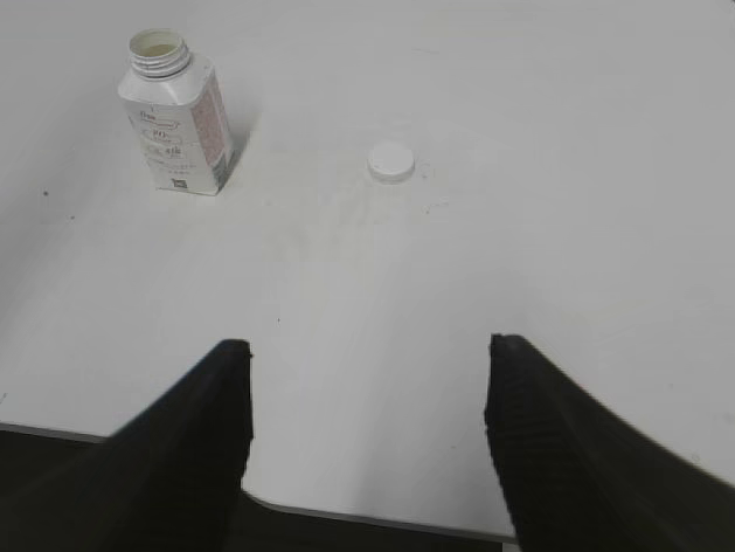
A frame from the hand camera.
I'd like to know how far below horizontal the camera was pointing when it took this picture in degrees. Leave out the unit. 55
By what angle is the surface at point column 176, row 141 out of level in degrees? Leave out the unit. 89
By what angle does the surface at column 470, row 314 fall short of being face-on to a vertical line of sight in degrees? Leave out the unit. 0
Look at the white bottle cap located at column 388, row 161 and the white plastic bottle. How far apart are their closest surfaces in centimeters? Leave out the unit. 10.8
